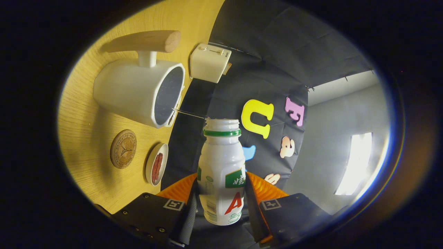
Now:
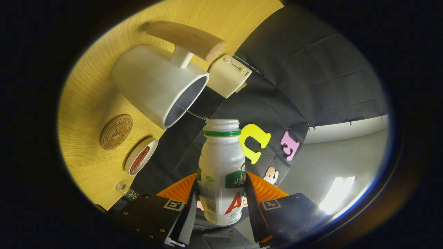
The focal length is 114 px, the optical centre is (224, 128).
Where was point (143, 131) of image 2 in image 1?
[149, 140]
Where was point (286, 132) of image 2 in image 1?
[287, 98]
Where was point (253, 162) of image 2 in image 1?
[265, 136]
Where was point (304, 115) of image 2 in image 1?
[299, 78]
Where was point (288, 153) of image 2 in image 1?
[297, 119]
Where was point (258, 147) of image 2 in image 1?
[265, 120]
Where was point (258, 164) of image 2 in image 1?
[271, 137]
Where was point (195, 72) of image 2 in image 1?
[164, 66]
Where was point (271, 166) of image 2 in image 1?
[285, 136]
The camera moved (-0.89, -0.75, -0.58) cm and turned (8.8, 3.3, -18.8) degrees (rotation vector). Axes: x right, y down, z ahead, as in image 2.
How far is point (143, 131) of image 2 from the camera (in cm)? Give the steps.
Match in image 1: (149, 140)
Lens distortion: too large to triangulate
Depth by eye ≈ 29.9 cm
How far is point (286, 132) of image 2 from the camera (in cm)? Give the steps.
Match in image 1: (287, 98)
Lens distortion: too large to triangulate
Depth by eye ≈ 128.6 cm
